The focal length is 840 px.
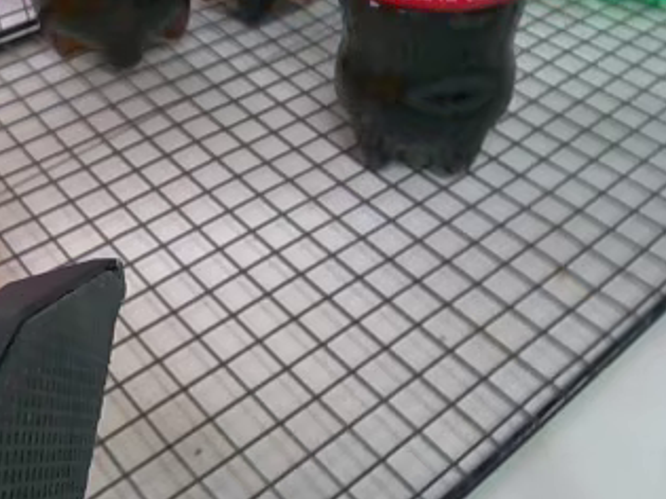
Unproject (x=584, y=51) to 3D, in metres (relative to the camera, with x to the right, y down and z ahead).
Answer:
(0.107, -0.084, 0.351)

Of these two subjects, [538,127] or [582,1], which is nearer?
[538,127]

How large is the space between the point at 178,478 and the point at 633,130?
0.210 meters

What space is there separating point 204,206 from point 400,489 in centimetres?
11.8

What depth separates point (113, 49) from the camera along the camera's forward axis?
1.047 feet

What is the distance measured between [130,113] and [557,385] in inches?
7.25

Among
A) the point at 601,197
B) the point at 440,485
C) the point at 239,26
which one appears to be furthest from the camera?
the point at 239,26

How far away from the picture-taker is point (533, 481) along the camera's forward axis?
0.212 meters

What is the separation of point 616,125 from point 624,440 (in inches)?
5.51

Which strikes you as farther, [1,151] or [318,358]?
[1,151]

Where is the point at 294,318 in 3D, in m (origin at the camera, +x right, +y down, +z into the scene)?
(-0.011, 0.020, 0.247)

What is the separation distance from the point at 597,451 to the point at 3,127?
231mm

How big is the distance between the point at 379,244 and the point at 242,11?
0.142m

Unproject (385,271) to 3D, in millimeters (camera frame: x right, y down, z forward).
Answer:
(16, 7, 261)

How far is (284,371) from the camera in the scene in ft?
0.768

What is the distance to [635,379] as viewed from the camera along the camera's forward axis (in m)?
0.233

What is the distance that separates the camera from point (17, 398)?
0.074m

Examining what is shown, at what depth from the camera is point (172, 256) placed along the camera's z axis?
0.864 ft

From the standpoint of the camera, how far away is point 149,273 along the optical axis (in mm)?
258

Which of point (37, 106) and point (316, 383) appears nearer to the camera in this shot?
point (316, 383)

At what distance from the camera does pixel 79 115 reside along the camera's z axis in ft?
1.024

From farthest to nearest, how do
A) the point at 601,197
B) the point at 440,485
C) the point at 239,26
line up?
1. the point at 239,26
2. the point at 601,197
3. the point at 440,485

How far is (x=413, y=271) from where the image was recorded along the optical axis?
0.858 feet
